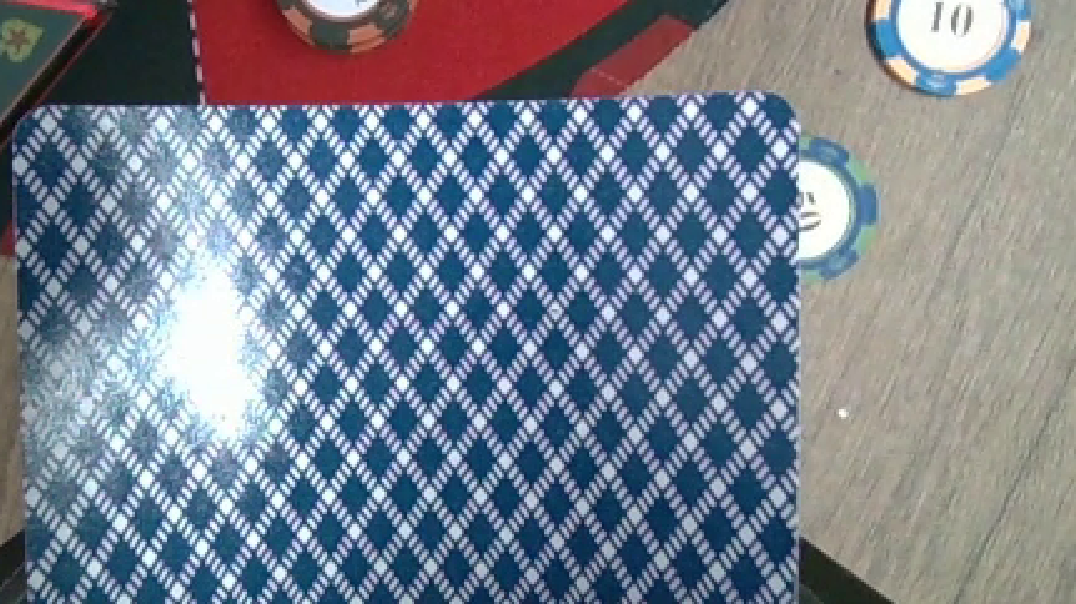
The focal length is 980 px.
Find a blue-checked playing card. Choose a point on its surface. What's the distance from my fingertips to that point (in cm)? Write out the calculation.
Where the fingertips would meet: pixel (403, 564), depth: about 9.5 cm
Blue-checked playing card: pixel (413, 398), depth: about 7.3 cm
Ahead = object depth - fingertip depth = 7.3 - 9.5 = -2.2 cm
Right of the fingertips: about 0.1 cm
Down from the fingertips: about -2.0 cm
Total distance = sqrt(ahead^2 + right^2 + down^2) = sqrt((-2.2)^2 + 0.1^2 + (-2.0)^2) = 3.0 cm
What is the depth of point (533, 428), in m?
0.073
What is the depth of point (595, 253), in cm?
7.2
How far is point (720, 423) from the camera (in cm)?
7.2
